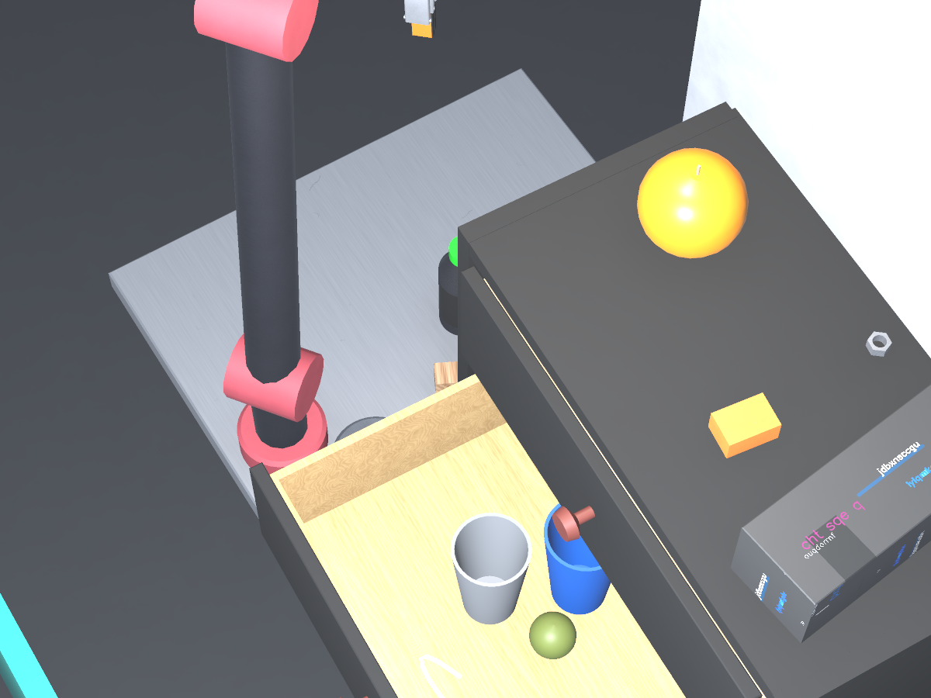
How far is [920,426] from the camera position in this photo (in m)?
1.46

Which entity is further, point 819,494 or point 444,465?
point 444,465

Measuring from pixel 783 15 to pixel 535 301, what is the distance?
2.594 ft

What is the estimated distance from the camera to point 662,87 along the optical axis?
10.260 ft

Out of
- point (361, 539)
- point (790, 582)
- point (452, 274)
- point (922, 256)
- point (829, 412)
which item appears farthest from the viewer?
point (922, 256)

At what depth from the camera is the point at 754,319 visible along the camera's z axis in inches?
62.44

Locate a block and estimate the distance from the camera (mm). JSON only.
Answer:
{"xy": [444, 374], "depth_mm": 2060}

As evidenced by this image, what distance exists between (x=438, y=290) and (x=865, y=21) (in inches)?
20.14

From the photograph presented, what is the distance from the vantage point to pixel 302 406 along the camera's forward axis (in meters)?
1.93

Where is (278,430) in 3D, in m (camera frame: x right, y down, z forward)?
(-0.177, 0.077, 1.974)

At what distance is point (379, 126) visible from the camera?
308.9 cm

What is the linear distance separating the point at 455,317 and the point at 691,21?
1256 mm

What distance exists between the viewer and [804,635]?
1.44m

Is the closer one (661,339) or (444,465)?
(661,339)

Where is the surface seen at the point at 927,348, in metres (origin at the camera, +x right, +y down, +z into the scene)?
(0.515, 0.000, 2.322)

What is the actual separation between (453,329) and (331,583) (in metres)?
0.50

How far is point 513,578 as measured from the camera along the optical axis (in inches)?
66.28

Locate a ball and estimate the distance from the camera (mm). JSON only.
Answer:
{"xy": [552, 635], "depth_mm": 1727}

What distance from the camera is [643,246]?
1.62 metres
